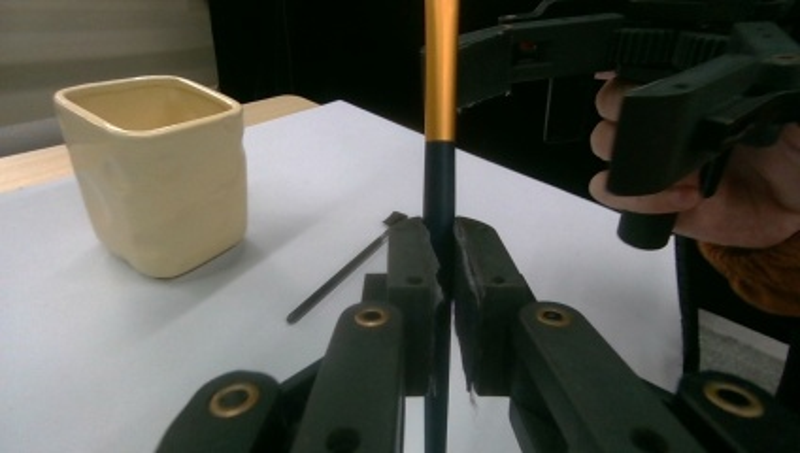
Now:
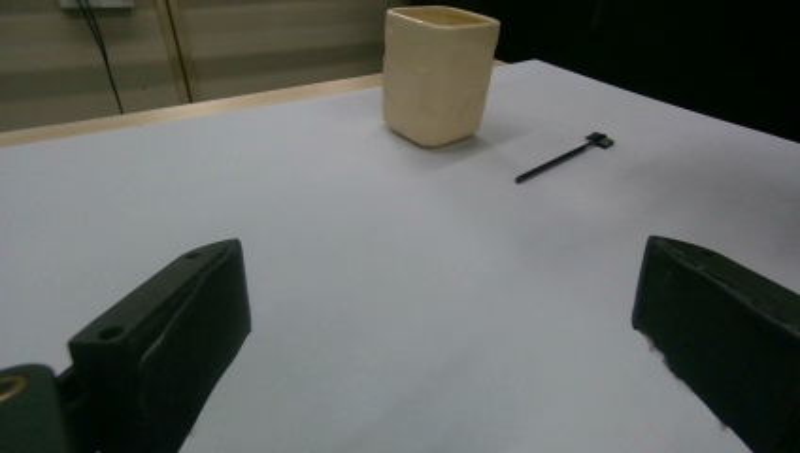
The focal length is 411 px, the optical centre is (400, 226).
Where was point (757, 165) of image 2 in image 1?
[551, 235]
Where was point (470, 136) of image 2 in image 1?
[237, 244]
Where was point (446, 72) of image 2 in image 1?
[162, 189]
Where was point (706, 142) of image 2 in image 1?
[507, 208]
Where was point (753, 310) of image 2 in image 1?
on the gripper
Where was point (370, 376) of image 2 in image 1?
out of view
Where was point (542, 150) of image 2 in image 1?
[330, 251]
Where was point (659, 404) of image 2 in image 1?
out of view
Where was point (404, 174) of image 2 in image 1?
[115, 342]
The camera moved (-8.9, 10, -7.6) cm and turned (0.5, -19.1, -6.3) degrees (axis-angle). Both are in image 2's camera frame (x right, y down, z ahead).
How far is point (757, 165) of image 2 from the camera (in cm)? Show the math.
Same point in image 1: (551, 235)
Lens distortion: small
With the camera's turn undone = (551, 235) rotated by (-0.5, 19.1, 6.3) degrees = (733, 270)
Disparity in y = 270 - 165 = 105 px
Pixels from centre = 270 - 226 = 44 px
Depth = (focal length × move down - pixels from centre × move ahead) / disparity = (411 × 10 - 44 × (-7.6)) / 105 = (4110 - (-334.4)) / 105 = 4444.4 / 105 = 42.3 cm
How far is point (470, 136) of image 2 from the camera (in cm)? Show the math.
Same point in image 1: (237, 244)
Lens distortion: small
With the camera's turn undone = (237, 244) rotated by (-0.5, 19.1, 6.3) degrees = (380, 237)
Disparity in y = 237 - 136 = 101 px
Pixels from centre = 237 - 226 = 11 px
Depth = (focal length × move down - pixels from centre × move ahead) / disparity = (411 × 10 - 11 × (-7.6)) / 101 = (4110 - (-83.6)) / 101 = 4193.6 / 101 = 41.5 cm
